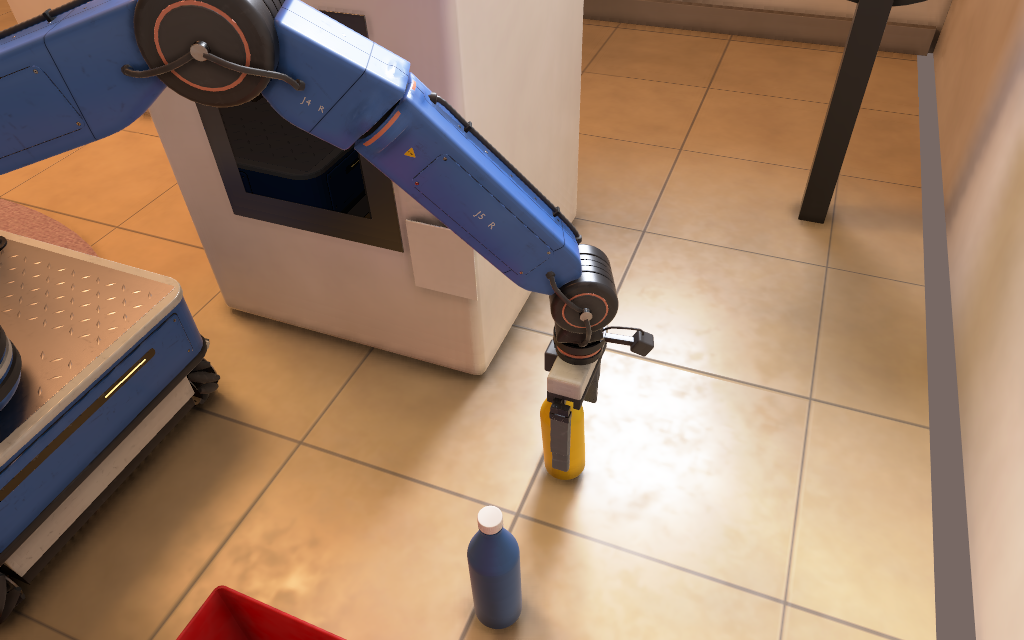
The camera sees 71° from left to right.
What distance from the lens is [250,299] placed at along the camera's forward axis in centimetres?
150.7

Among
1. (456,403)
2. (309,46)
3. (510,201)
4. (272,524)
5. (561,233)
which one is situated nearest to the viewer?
(309,46)

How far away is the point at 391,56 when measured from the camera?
71.8 centimetres

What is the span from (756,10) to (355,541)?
2320 millimetres

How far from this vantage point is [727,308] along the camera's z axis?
5.001 feet

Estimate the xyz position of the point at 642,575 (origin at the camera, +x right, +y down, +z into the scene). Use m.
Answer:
(0.197, 0.386, 1.084)

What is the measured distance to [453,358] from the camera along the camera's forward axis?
1.377 m

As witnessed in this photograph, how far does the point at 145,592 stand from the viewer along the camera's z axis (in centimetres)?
108.9

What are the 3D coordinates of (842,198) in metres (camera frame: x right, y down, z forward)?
(0.837, -0.308, 1.818)

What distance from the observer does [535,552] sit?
111.8 cm

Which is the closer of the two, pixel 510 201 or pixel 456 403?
pixel 510 201

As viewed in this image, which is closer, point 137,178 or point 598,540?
point 598,540

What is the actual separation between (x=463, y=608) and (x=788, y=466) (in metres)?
0.594

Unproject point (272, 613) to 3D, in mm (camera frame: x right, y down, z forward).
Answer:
(-287, 351, 859)

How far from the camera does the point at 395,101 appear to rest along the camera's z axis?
27.10 inches

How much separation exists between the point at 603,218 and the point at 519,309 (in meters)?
0.420

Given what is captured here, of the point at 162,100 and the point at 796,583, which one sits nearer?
the point at 796,583

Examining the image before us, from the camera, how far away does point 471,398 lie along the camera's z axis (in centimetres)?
135.9

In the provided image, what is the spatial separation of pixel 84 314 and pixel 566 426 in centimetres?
80.2

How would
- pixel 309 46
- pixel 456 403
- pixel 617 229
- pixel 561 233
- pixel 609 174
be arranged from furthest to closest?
pixel 609 174 > pixel 617 229 > pixel 456 403 > pixel 561 233 > pixel 309 46

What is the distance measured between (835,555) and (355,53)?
3.223ft

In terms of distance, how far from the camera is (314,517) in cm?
117.7

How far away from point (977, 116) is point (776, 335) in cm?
77.4
